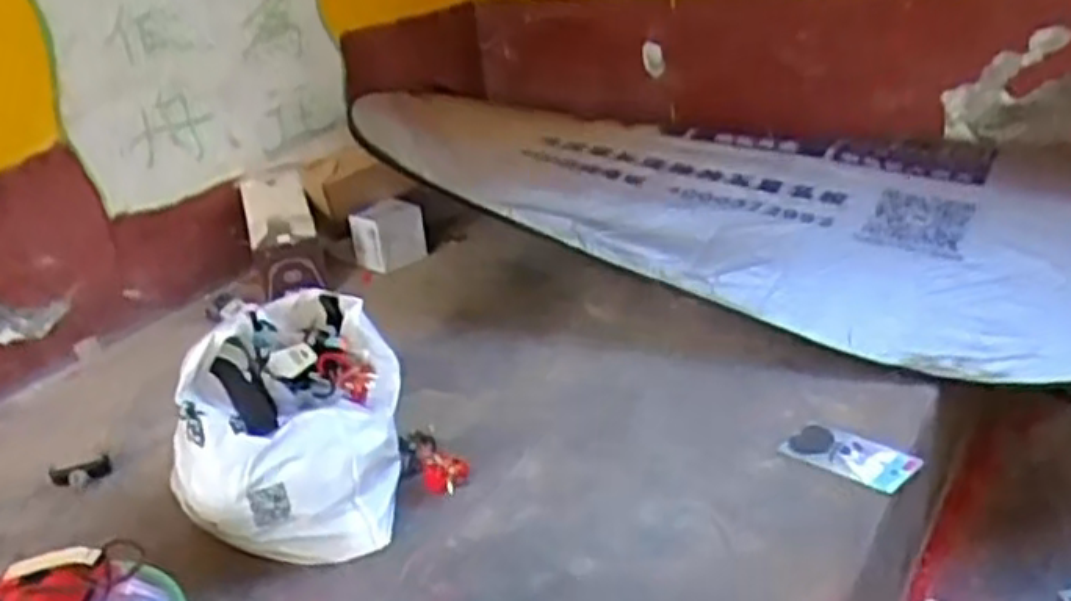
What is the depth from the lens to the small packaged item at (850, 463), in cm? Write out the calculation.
Edges: (792, 434), (910, 478)
Actual size parallel to the image plane: about 13.9 cm
Apparent size = sqrt((910 - 792)^2 + (478 - 434)^2) = 126 px
Focal length: about 970 px
Depth = focal length * actual size / apparent size = 970 * 13.9 / 126 = 107.0 cm
